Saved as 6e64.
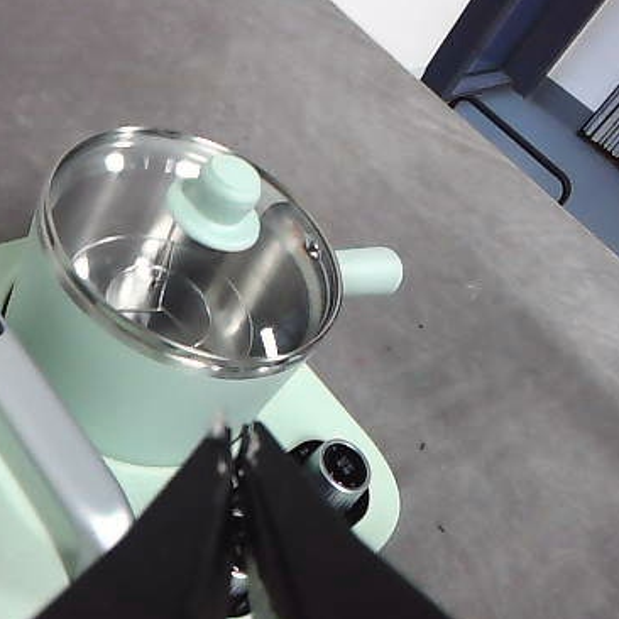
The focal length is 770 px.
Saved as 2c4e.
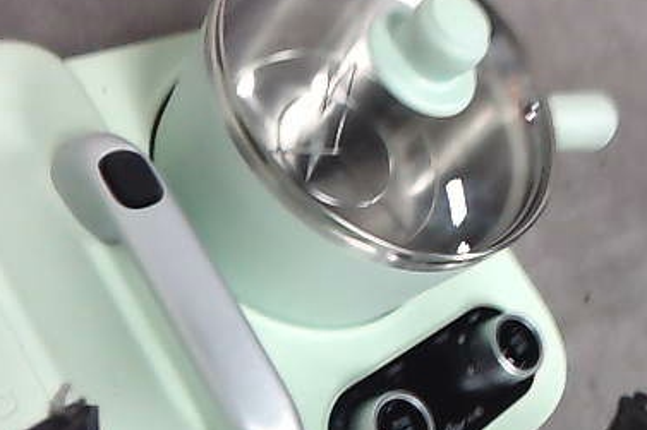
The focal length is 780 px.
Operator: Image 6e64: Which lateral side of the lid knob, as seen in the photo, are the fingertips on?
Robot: right
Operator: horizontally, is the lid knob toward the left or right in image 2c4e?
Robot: right
